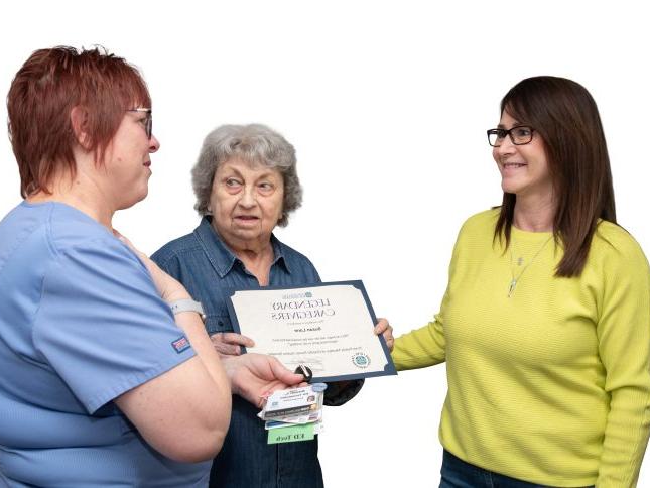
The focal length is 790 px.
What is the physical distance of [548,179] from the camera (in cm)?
278

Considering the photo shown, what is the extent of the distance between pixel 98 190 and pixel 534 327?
1494mm

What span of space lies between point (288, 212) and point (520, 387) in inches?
45.1

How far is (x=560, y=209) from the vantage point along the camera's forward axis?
109 inches

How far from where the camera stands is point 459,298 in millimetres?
2921

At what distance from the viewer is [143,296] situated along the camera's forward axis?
1905 millimetres

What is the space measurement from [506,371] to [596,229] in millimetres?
580

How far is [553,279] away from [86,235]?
1581mm

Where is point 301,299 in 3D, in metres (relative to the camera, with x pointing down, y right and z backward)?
(0.21, -0.09, -2.94)

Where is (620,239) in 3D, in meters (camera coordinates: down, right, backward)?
(-0.02, 0.99, -2.65)

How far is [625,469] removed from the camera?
258 cm

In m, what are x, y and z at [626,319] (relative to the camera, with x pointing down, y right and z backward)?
(0.24, 0.97, -2.55)

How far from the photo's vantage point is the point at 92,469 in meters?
2.00

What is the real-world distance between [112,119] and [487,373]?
5.13 ft

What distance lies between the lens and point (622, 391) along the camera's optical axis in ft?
8.49

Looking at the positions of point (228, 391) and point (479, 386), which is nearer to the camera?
point (228, 391)

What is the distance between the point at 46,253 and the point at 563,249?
1.72 metres

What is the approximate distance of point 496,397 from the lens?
2.75m

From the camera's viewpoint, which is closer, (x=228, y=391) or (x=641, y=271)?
(x=228, y=391)

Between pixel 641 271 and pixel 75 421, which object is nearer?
pixel 75 421

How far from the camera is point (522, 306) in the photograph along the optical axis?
2.71 metres
